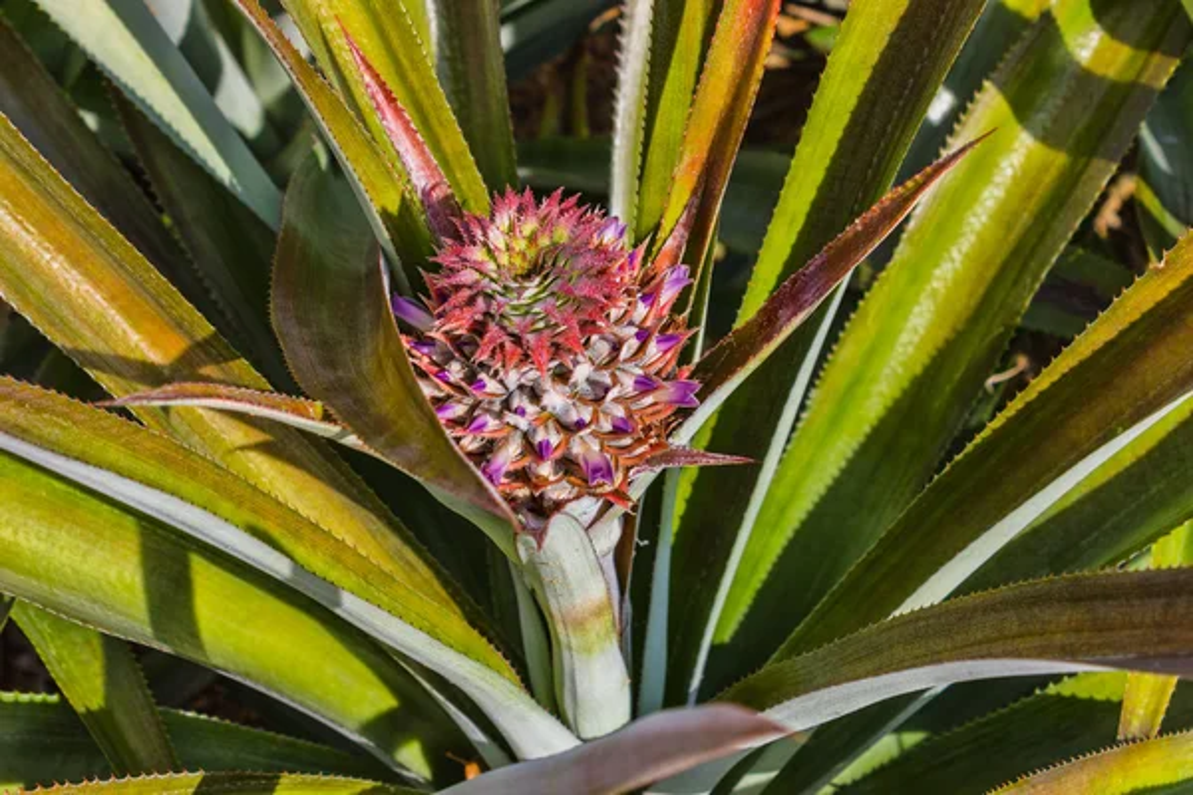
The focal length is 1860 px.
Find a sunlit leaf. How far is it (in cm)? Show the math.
Pixel: (364, 348)
Edge pixels: (289, 189), (511, 555)
Size in the image = √((511 − 289)² + (555 − 189)²) = 428 px
Physical size ≈ 11.0 cm
Depth = focal length × physical size / size in the image = 1860 × 11.0 / 428 = 47.8 cm
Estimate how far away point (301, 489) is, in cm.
56.2
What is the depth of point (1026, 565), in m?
0.58
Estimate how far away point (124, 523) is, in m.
0.55
